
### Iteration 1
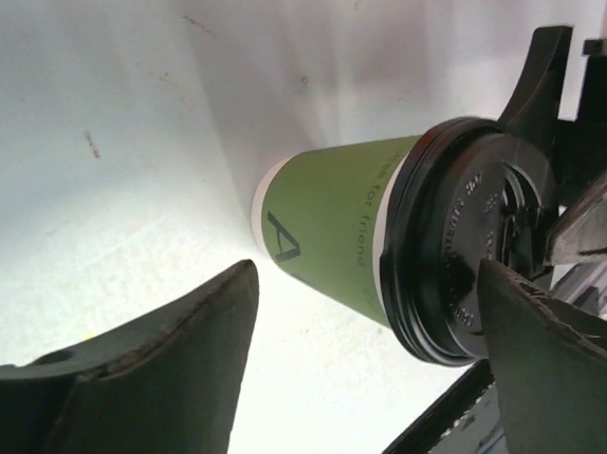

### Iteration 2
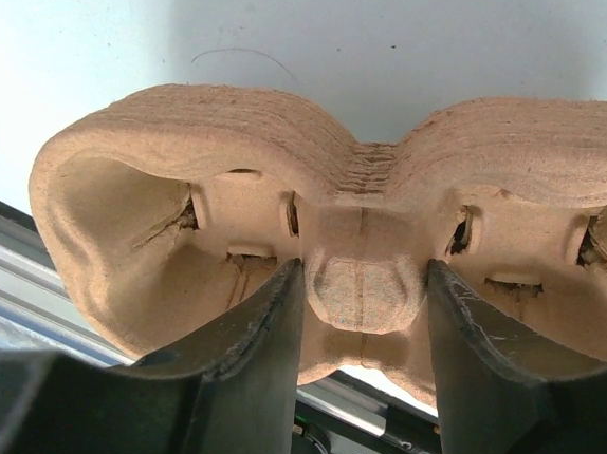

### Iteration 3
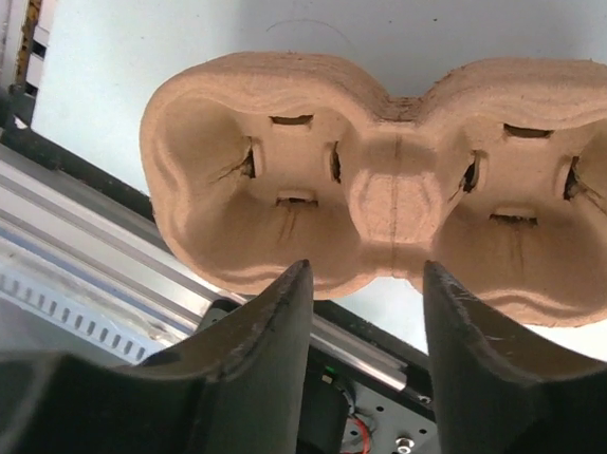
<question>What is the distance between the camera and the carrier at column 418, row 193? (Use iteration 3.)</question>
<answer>I'd estimate 172 millimetres.</answer>
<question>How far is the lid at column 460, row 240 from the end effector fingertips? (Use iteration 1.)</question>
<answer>The fingertips are 32 millimetres from the lid at column 460, row 240.</answer>
